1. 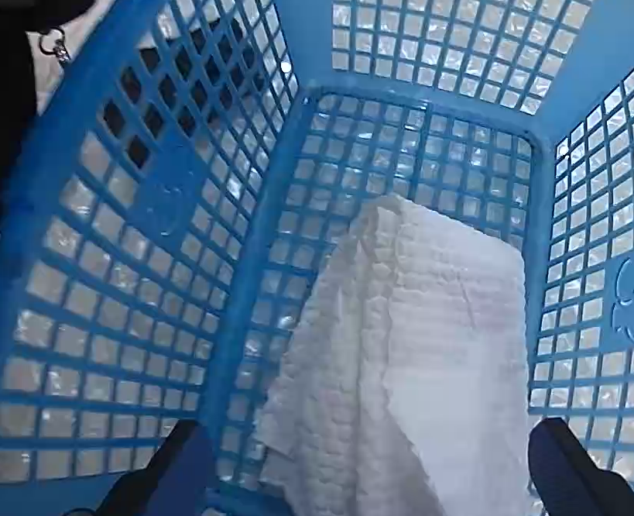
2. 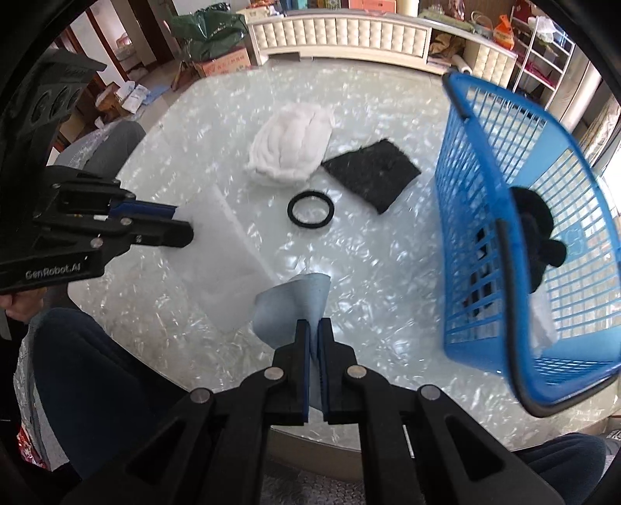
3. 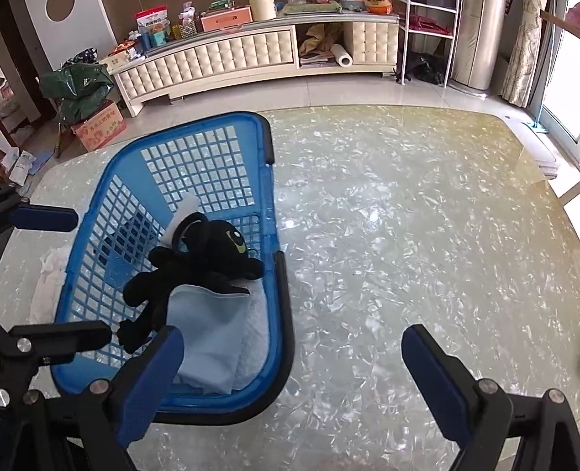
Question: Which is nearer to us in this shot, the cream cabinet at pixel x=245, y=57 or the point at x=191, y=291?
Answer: the point at x=191, y=291

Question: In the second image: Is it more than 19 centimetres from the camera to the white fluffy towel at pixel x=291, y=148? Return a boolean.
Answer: true

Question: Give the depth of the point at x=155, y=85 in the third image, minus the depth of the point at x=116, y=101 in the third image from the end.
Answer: 129.1 centimetres

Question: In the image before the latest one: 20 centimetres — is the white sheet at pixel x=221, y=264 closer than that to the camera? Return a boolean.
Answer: true

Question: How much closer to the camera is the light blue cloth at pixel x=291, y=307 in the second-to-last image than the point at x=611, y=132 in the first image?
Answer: 4.0 centimetres

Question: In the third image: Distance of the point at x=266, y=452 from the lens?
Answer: roughly 19.3 centimetres

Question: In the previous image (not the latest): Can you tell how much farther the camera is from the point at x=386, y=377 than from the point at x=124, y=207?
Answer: roughly 6.4 centimetres

